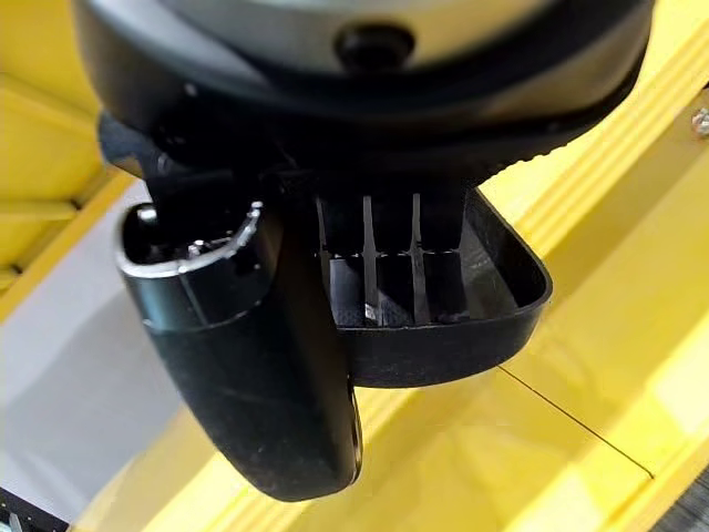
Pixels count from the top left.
Give me the range from the camera to point (x=183, y=31). Answer in a sentence. -> That's 4.2 cm.
I need the actual distance from point (x=298, y=196) to point (x=156, y=249), not the on-screen one. Answer in a sentence. -> The distance is about 2.8 cm.
Compared with point (x=489, y=487), is point (x=298, y=196) farther from the camera? Write 1 for yes and 0 for no. -> 0
